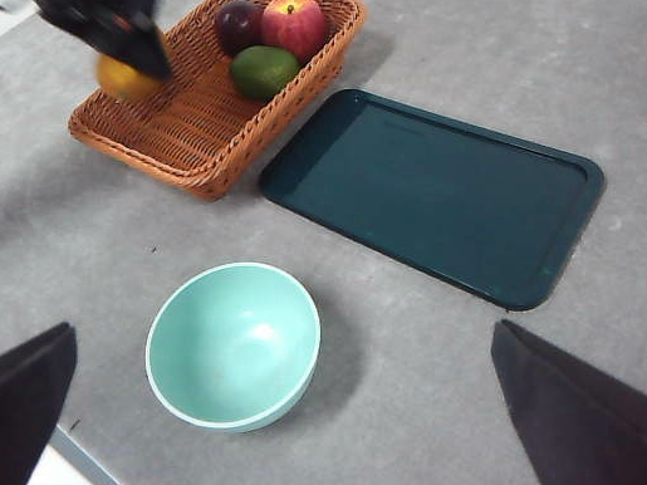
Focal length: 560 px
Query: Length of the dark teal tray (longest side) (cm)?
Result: Approx. 26.9 centimetres
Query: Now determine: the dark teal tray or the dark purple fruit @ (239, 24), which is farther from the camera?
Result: The dark purple fruit
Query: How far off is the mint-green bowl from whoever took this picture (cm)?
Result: Approx. 43.5 centimetres
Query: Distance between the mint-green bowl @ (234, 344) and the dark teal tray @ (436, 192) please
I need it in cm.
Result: Approx. 21.5 centimetres
